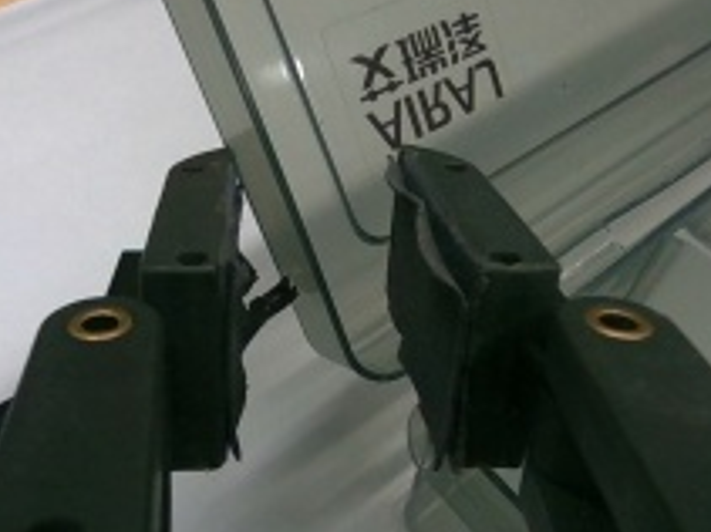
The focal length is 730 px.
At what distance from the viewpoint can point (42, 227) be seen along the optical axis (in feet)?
0.505

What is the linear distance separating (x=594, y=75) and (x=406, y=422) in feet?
0.232

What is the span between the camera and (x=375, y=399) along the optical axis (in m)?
0.138

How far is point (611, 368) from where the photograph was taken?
0.226 ft

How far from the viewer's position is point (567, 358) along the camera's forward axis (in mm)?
73

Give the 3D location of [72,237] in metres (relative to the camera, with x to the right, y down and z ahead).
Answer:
(-0.062, -0.006, 0.154)

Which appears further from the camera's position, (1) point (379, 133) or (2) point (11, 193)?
(2) point (11, 193)

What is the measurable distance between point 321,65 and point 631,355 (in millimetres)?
55

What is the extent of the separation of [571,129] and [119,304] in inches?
3.49

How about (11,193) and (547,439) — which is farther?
(11,193)

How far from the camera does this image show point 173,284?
0.076 m

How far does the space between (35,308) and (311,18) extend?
8.5cm

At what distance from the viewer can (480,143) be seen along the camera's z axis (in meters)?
0.118

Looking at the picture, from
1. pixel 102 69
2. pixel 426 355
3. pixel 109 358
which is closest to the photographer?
pixel 109 358

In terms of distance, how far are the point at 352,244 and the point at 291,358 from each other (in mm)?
43

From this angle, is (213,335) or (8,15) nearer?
(213,335)

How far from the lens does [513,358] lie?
8.0 cm

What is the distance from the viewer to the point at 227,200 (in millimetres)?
93

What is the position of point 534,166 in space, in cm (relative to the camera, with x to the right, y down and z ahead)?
(2.9, -1.7, 12.5)

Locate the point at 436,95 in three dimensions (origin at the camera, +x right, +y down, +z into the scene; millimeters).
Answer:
(12, -25, 111)

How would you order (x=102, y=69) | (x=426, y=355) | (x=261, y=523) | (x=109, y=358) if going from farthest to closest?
(x=102, y=69), (x=261, y=523), (x=426, y=355), (x=109, y=358)

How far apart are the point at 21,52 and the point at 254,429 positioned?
0.415 ft

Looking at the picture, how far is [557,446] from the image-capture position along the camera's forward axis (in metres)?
0.076
